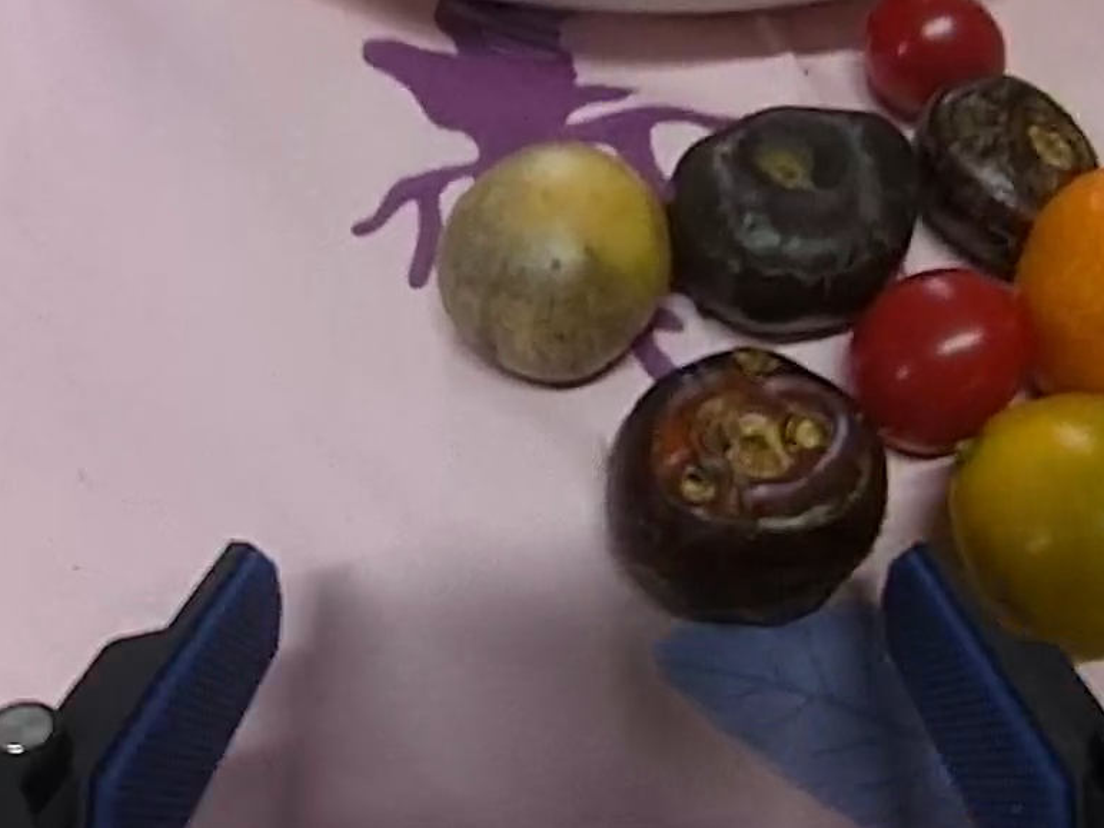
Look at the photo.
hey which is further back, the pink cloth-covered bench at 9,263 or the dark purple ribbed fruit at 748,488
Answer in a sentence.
The pink cloth-covered bench lies farther out.

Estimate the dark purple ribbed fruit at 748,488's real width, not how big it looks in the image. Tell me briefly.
Around 4.1 centimeters across.

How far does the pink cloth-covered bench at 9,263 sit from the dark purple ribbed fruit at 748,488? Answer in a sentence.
I'd say 17.1 centimeters.

